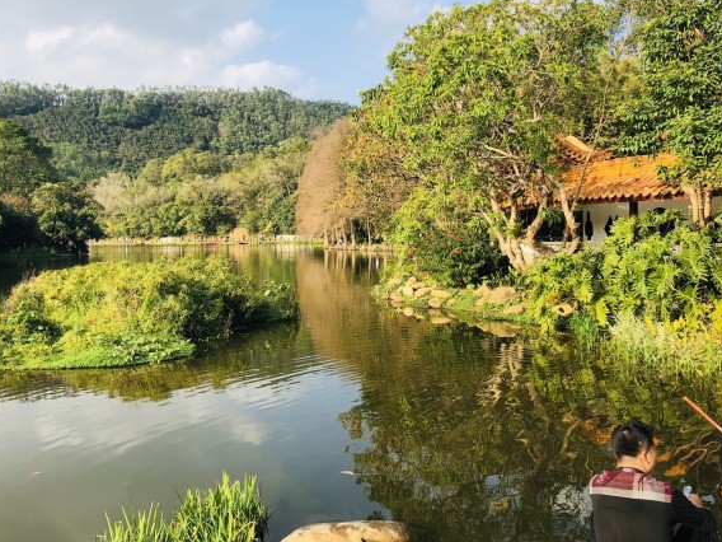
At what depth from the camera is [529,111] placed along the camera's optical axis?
18.2 m

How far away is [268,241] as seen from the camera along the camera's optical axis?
7129 cm

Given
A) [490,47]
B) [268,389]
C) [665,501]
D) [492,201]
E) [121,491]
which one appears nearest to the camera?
[665,501]

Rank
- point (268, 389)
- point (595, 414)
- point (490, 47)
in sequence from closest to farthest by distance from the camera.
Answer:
point (595, 414) < point (268, 389) < point (490, 47)

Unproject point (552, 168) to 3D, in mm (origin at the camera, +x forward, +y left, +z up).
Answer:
(17068, -5527, 2964)

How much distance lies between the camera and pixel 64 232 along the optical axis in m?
52.1

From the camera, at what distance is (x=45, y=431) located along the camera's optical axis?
9.06 meters

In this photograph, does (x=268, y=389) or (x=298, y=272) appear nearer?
(x=268, y=389)

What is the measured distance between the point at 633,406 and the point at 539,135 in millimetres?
9009

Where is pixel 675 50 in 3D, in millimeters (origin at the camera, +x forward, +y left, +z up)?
(14062, -7485, 5254)

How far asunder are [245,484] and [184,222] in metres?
75.7

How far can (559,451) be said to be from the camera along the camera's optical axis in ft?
25.3

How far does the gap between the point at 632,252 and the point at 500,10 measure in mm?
9143

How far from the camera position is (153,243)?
78.6 m

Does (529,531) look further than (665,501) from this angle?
Yes

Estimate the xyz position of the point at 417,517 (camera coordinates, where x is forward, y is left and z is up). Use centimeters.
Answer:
(616, -58, -254)

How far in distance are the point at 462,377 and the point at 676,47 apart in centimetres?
952

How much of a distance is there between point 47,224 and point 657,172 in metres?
50.5

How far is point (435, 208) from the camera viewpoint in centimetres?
1895

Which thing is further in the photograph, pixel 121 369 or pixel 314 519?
pixel 121 369

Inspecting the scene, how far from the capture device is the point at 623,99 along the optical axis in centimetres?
1857

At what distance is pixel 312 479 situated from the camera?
7.26m

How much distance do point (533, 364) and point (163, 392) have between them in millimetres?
7446
